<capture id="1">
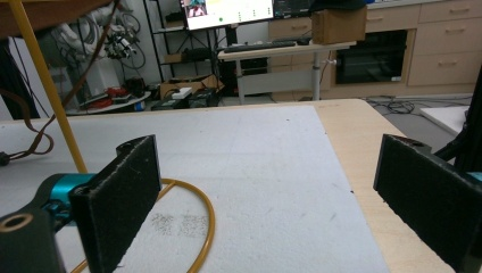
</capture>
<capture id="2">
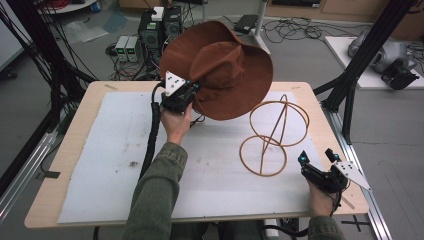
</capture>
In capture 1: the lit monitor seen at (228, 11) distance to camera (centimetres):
168
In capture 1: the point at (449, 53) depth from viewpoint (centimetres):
226
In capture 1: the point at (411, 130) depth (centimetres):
181
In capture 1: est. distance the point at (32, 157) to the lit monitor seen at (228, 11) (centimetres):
159
